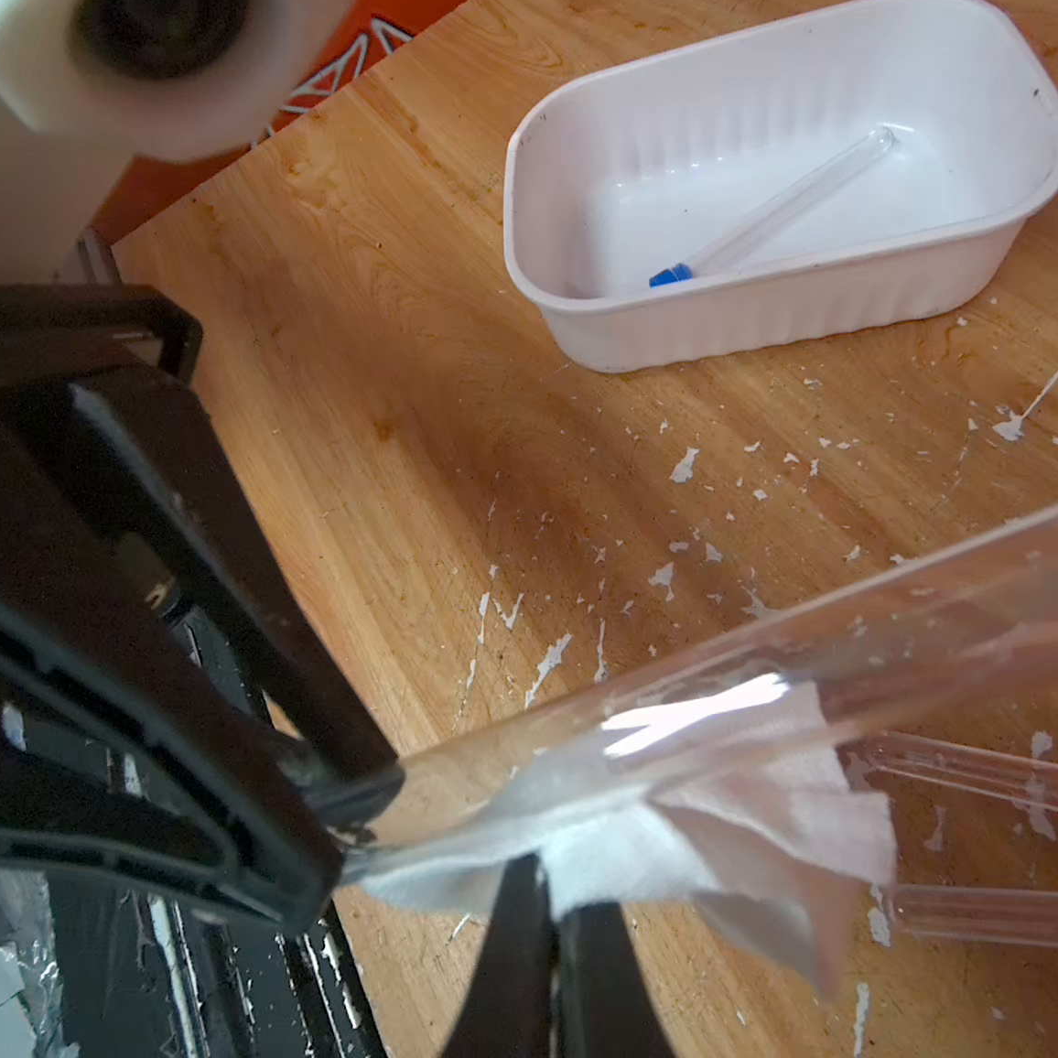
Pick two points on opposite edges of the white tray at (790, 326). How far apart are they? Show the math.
Real size ≈ 16.9 cm
Opposite edges: (749, 28), (825, 336)
Apparent size = √((825 − 749)² + (336 − 28)²) = 317 px
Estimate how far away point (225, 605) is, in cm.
10.0
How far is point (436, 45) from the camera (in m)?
0.544
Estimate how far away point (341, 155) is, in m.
0.503
